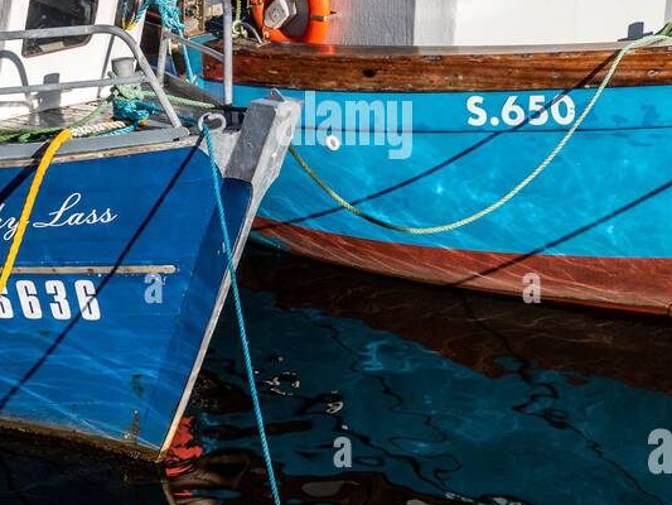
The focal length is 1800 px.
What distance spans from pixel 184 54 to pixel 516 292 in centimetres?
321

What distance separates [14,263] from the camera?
11372 millimetres

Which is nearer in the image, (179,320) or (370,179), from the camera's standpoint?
(179,320)

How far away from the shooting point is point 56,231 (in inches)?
441

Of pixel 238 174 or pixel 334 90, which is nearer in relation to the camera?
pixel 238 174

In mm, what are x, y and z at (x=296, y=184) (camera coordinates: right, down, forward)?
(-301, -520, 13875)

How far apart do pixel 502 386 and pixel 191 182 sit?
340 centimetres

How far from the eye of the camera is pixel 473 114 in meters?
12.9

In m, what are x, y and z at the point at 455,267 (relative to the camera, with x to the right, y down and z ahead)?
(0.94, 0.11, 14.09)

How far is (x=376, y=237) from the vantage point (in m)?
14.0

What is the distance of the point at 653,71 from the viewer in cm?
1237

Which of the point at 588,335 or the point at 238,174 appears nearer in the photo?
the point at 238,174

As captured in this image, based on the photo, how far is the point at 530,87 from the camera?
1264cm

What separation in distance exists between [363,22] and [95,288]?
344cm

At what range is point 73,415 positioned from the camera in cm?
1203

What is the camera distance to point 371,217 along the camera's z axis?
1380 cm

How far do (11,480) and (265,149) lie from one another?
113 inches

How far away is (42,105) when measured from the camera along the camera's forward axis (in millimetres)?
12199

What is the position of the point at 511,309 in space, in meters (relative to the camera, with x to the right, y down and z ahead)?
(1.38, 0.45, 14.20)

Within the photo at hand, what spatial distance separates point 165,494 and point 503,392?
9.05 ft

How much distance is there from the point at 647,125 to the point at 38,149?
4.38 metres
